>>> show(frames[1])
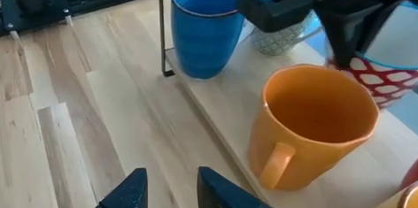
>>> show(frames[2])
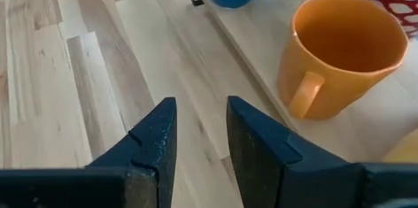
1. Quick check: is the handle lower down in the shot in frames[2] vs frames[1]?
No
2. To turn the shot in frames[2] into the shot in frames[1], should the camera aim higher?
Yes
